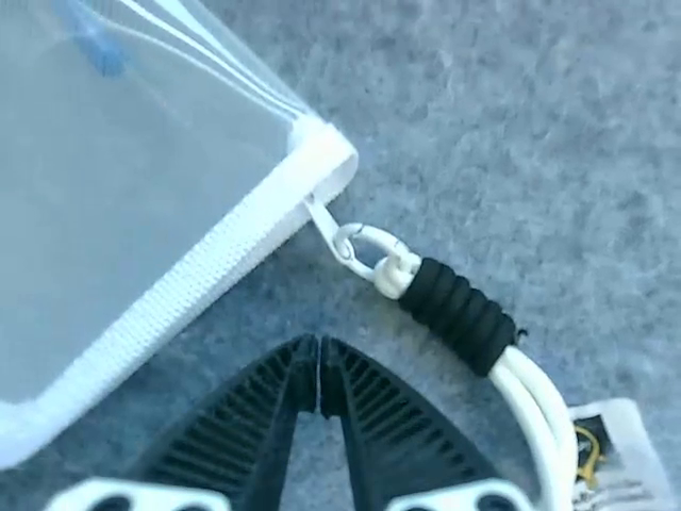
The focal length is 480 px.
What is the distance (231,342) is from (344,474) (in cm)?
4.7

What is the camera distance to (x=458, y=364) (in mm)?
134

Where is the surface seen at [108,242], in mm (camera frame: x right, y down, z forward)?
(-71, -4, 140)

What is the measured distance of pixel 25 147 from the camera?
14.5cm

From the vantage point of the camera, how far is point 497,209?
0.461 ft

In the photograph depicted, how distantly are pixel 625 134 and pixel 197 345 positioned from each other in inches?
5.49

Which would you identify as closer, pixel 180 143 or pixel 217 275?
pixel 217 275

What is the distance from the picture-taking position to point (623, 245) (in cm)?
13.9

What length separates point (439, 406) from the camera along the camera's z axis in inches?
5.25

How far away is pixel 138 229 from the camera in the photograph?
0.141 meters

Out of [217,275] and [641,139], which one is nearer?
[217,275]

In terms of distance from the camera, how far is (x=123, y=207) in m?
0.142

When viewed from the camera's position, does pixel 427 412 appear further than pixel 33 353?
No

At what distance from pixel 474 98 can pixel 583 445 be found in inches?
3.95

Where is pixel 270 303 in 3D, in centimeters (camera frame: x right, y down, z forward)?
(-2.4, 1.4, 13.7)

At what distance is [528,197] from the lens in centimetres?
14.1

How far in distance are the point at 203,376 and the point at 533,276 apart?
0.098m
